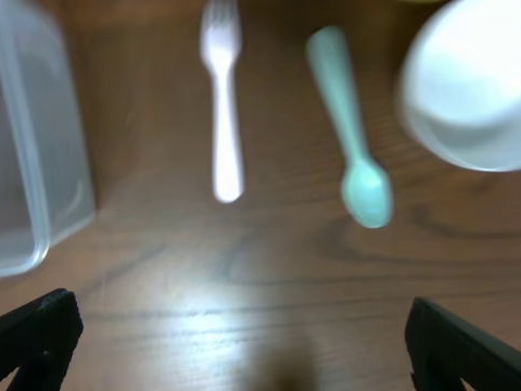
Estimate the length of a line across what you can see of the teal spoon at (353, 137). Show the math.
Physical span ≈ 16.1 cm
Edge pixels: (326, 27), (375, 227)
Apparent span = √((375 − 326)² + (227 − 27)²) = 206 px
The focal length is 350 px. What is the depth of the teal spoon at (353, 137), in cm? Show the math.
Distance = focal length × physical span / apparent span = 350 × 16.1 / 206 = 27.4 cm
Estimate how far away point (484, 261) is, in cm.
29.2
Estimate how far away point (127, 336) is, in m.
0.315
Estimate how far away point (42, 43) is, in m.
0.258
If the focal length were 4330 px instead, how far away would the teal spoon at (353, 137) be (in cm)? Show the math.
Distance = focal length × physical span / apparent span = 4330 × 16.1 / 206 = 338.4 cm
